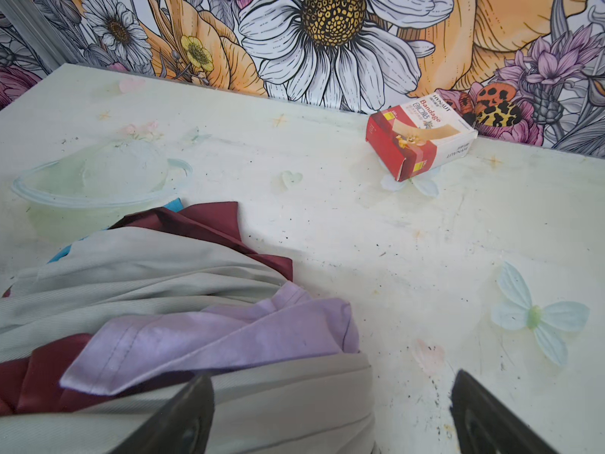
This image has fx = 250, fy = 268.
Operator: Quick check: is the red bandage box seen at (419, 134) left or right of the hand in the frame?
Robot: right
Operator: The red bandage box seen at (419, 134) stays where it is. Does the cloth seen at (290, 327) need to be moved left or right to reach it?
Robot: right
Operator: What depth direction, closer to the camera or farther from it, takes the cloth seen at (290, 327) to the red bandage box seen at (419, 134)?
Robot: farther
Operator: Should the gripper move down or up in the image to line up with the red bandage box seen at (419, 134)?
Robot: up
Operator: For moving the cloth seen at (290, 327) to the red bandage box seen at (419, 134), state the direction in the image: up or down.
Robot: up
